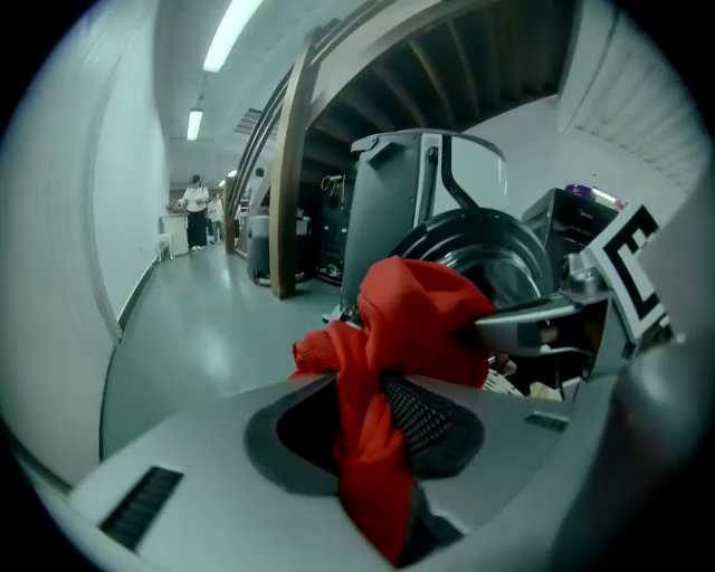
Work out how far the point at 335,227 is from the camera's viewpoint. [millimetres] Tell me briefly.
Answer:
The camera is separated from the point at 335,227 by 1508mm.
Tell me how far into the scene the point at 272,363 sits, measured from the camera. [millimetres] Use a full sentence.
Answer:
In this image, the depth of the point at 272,363 is roughly 693mm.
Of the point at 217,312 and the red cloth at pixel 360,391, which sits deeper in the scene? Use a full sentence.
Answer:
Of the point at 217,312 and the red cloth at pixel 360,391, the one sitting further away is the point at 217,312.
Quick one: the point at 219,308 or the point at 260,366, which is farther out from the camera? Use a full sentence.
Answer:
Checking the point at 260,366 against the point at 219,308, the farther from the camera turns out to be the point at 219,308.
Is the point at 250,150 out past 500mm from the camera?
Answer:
Yes
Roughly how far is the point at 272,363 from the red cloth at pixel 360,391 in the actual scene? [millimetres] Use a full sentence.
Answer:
The red cloth at pixel 360,391 lies at a distance from the point at 272,363 of about 786mm.
